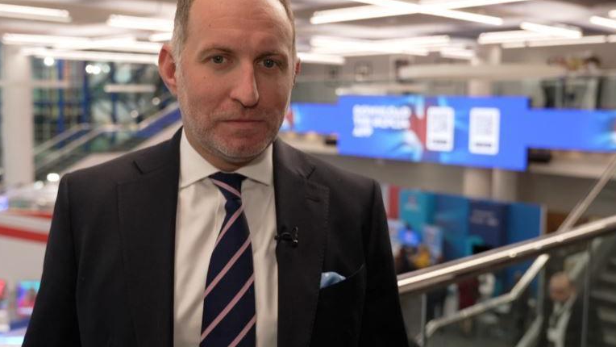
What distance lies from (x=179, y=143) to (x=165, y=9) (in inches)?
561

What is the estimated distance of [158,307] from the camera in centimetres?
114

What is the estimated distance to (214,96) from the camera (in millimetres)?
1129

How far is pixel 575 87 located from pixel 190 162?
12588mm

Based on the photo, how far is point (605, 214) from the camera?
262 inches

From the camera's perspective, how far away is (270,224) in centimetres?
125

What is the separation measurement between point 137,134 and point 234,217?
69.0ft

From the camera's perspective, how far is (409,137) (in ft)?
50.0

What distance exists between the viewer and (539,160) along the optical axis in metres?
13.3

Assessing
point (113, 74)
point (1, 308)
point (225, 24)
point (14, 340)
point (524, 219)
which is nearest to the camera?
point (225, 24)

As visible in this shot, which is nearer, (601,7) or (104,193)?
(104,193)

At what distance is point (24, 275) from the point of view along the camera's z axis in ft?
29.5

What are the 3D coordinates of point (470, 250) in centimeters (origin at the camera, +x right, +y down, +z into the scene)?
(298, 141, 1341)

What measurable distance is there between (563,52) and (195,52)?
2242cm

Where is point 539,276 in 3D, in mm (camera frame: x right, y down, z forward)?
(1058, 471, 3357)

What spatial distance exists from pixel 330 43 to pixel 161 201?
63.1 feet

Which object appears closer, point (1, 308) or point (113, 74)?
point (1, 308)

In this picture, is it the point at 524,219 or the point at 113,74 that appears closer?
the point at 524,219

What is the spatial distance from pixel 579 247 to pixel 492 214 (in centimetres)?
997

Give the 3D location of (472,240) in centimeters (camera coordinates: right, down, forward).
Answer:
(302, 124, 1345)

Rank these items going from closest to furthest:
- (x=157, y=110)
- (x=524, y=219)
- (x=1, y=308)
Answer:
(x=1, y=308), (x=524, y=219), (x=157, y=110)

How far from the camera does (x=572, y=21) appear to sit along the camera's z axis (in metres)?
16.6

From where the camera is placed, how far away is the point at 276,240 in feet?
3.99
